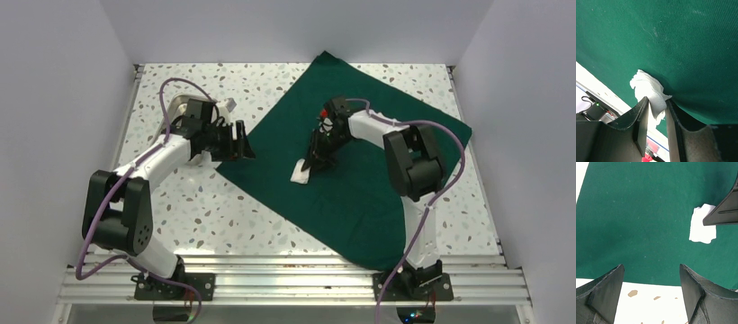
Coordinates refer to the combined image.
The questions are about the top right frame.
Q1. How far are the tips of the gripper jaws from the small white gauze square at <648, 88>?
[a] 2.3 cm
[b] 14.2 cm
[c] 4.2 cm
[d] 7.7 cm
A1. [a]

